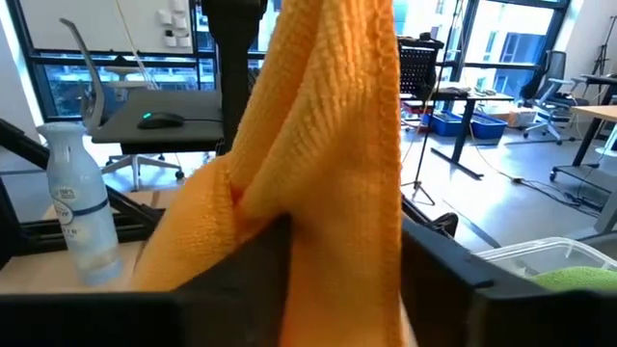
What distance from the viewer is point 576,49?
4219 mm

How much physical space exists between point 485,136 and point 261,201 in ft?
14.298

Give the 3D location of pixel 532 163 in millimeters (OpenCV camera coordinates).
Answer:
(2413, -128, 3460)

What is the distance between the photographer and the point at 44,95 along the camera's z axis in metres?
2.653

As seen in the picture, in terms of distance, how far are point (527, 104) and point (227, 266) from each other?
5393 millimetres

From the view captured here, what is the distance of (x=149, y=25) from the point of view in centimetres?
299.9

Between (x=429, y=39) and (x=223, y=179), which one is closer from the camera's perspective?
(x=223, y=179)

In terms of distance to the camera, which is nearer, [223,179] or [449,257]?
[449,257]

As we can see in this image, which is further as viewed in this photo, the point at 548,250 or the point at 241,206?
the point at 548,250

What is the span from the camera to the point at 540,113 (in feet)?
14.286

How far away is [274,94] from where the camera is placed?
0.309ft

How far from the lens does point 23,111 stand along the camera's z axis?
2.386 m

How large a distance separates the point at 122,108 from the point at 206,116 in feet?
1.046

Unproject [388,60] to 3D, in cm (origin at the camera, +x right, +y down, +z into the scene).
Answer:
(1.9, -3.0, 8.3)

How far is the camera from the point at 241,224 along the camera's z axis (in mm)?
105

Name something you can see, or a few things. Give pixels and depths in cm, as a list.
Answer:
- towel [328, 145]: 8.9 cm

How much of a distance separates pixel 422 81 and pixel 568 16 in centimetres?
326.2

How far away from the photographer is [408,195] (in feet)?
8.591
